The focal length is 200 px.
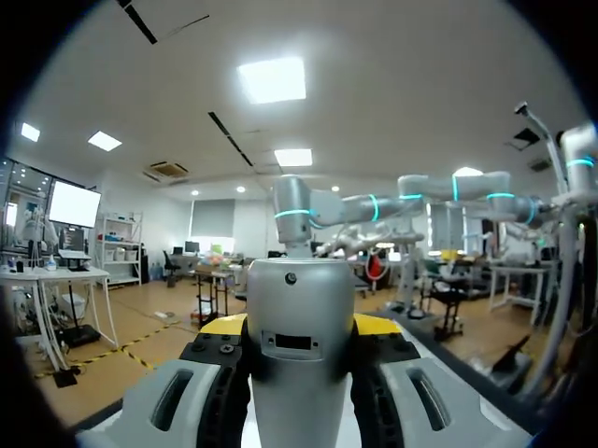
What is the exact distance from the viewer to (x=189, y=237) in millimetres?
5031

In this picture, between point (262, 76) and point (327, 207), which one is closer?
point (327, 207)

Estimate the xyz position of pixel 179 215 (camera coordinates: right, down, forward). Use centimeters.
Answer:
(-362.6, -45.4, 499.1)

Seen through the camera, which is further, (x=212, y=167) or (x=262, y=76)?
(x=212, y=167)

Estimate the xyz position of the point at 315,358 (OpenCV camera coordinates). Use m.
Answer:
(0.005, 0.053, 0.069)

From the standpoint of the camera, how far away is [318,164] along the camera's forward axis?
11.850 ft

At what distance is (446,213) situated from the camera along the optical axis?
13.027 ft

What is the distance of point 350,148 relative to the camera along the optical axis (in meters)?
2.96

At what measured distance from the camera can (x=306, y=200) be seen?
1.768ft

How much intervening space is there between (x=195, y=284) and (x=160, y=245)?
1.44 m

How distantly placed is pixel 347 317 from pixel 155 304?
3587 millimetres

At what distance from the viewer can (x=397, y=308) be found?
84.32 inches

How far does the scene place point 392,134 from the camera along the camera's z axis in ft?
7.95

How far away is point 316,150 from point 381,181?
6.342 ft

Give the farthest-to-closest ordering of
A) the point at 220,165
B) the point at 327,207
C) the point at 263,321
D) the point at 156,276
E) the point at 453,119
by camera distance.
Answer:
the point at 156,276
the point at 220,165
the point at 453,119
the point at 327,207
the point at 263,321

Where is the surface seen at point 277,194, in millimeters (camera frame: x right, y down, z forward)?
(-71, -100, 540)

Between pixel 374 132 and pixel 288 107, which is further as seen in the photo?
pixel 374 132

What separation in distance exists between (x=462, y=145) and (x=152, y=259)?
7.06 meters

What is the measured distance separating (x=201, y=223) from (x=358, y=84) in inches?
199.59

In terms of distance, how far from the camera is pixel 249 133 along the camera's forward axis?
2.51 meters

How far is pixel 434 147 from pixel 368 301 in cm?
299.2

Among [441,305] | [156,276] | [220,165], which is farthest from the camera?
[156,276]

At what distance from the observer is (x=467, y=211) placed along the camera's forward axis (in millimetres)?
3730
